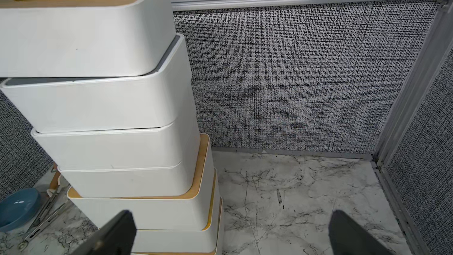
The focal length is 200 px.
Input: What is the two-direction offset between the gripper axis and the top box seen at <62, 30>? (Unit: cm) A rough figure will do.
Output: Left: 15cm / up: 7cm.
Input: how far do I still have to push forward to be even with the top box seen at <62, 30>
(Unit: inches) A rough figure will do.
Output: 5in.
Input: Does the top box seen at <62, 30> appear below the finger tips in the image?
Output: No.
